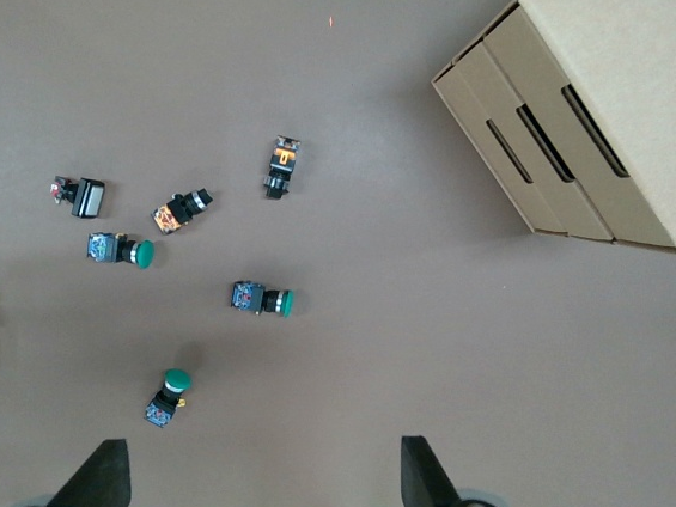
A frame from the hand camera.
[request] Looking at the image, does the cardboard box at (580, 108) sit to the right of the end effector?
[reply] Yes.
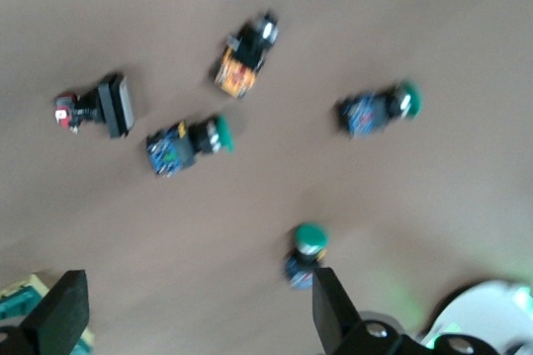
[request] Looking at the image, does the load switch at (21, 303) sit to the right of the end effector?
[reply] No.
